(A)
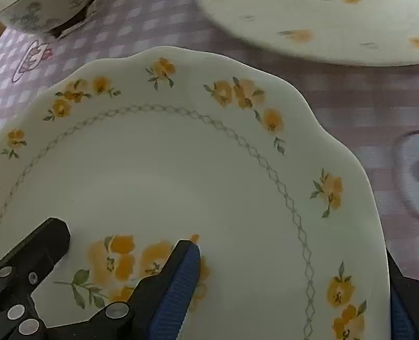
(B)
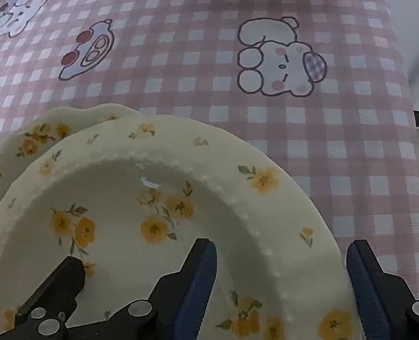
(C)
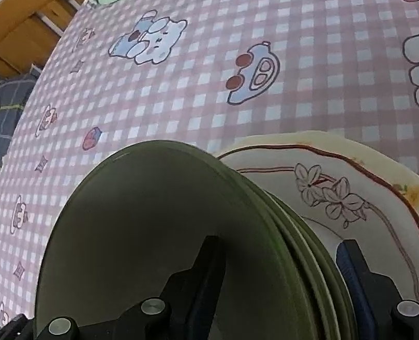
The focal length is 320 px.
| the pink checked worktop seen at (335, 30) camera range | 9.4 inches. |
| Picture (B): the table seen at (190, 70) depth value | 8.5 inches. |
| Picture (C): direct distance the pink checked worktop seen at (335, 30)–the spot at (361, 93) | 2.9 inches. |
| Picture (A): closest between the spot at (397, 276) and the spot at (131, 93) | The spot at (397, 276). |
